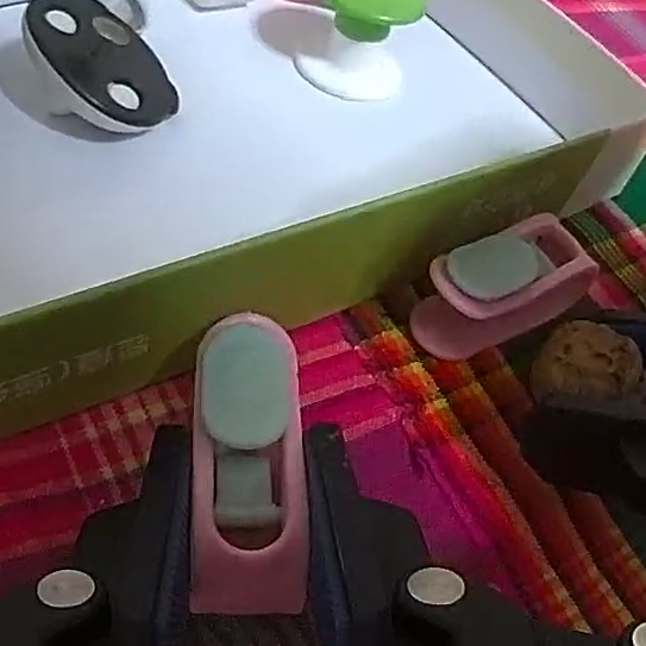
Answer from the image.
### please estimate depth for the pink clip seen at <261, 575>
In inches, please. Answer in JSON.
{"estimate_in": 4.1}

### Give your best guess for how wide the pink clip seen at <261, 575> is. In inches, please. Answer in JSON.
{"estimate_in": 0.7}

